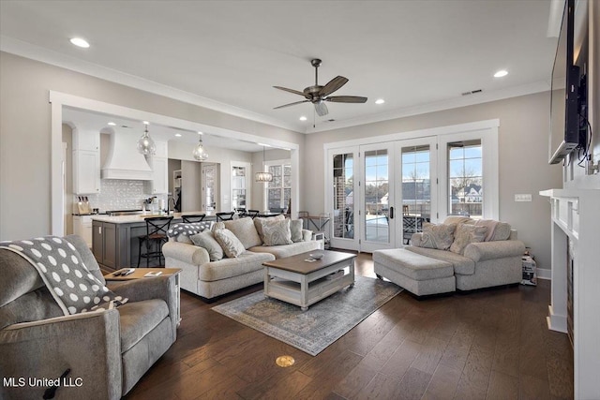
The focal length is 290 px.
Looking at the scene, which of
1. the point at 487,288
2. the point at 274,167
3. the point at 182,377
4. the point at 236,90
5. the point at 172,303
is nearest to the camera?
the point at 182,377

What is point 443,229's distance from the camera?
13.9ft

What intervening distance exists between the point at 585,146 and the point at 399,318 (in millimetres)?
2102

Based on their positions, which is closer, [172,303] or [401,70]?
[172,303]

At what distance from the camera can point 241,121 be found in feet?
18.4

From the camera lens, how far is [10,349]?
1585mm

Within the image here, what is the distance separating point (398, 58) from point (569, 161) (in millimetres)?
2098

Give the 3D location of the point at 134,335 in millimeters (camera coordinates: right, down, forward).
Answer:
(-1094, 899, 1893)

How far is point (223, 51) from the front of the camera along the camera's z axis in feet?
10.9

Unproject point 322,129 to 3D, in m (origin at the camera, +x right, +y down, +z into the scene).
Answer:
(0.52, -1.67, 6.80)

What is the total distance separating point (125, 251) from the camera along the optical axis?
15.7 ft

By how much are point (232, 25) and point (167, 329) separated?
2.85m

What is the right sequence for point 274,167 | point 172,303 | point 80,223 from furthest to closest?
point 274,167
point 80,223
point 172,303

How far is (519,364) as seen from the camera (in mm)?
2162

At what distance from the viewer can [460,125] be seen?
16.4 ft

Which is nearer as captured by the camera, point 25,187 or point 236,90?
point 25,187

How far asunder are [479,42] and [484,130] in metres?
2.07

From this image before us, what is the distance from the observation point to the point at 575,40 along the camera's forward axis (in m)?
2.27

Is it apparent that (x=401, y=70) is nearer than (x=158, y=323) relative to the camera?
No

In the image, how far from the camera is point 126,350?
1.82 metres

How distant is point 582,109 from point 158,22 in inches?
140

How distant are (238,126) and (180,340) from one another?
4022 mm

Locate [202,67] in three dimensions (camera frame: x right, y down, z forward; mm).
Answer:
(-1273, -1734, 3756)
